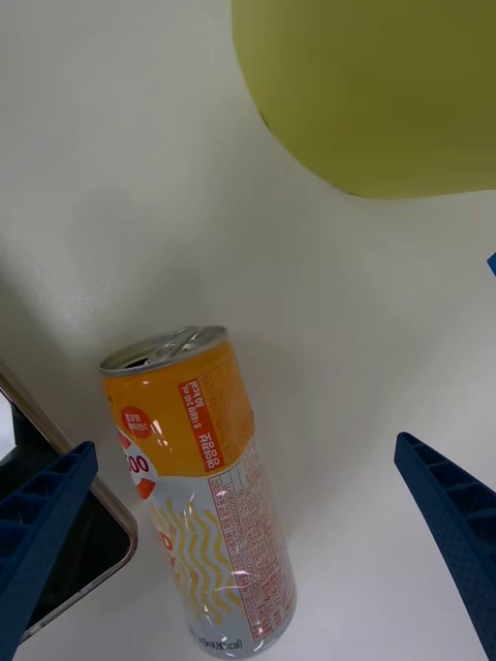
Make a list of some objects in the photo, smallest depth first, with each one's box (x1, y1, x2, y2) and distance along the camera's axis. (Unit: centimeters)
yellow-green object: [233, 0, 496, 198]; 11.4 cm
orange and silver can: [100, 326, 297, 659]; 14.0 cm

